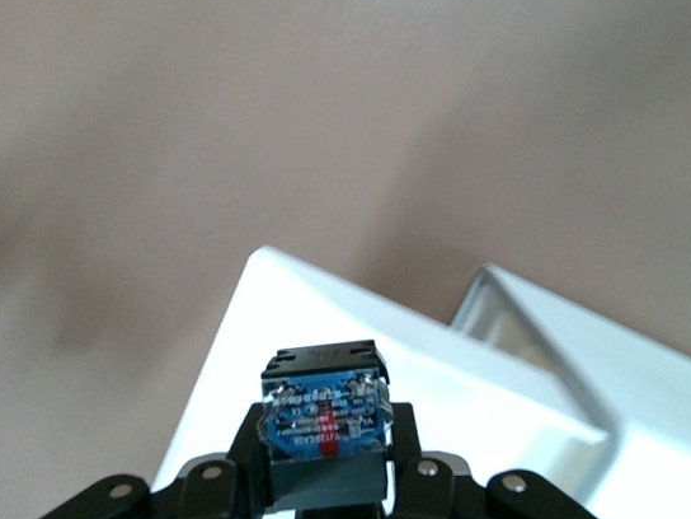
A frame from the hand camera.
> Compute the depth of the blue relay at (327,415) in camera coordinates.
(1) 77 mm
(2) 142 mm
2
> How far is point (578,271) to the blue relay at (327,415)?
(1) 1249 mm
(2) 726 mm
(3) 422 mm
3
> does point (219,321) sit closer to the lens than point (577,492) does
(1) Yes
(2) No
2
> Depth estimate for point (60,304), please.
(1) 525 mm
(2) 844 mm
1
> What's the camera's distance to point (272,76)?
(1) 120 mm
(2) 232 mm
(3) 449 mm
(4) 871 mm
3
